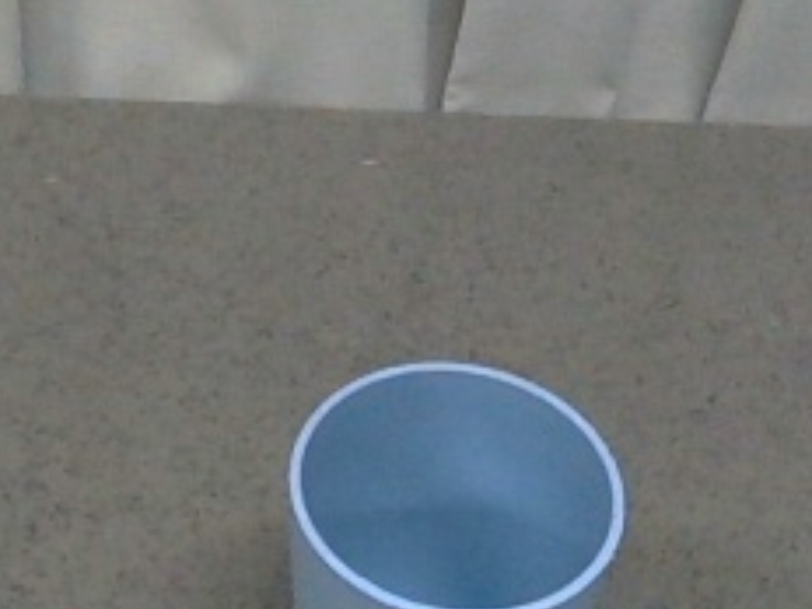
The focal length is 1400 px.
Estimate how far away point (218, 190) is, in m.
0.601
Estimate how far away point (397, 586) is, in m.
0.392
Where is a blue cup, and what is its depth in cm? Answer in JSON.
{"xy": [460, 498], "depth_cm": 38.0}
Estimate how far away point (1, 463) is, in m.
0.463
